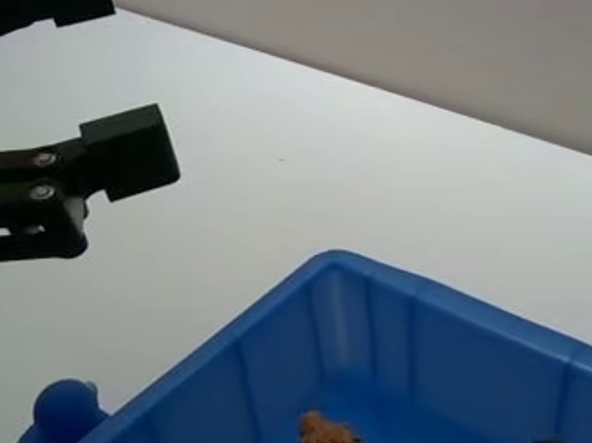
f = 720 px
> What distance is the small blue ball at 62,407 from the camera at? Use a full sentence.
The small blue ball at 62,407 is at a depth of 318 millimetres.
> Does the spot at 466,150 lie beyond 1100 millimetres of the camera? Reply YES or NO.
NO
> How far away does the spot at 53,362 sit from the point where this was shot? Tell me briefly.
The camera depth at the spot at 53,362 is 403 millimetres.
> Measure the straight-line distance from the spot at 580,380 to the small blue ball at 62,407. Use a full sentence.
Measured in 3D, the distance from the spot at 580,380 to the small blue ball at 62,407 is 220 millimetres.
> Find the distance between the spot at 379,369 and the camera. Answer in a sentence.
The distance from the camera to the spot at 379,369 comes out to 346 millimetres.
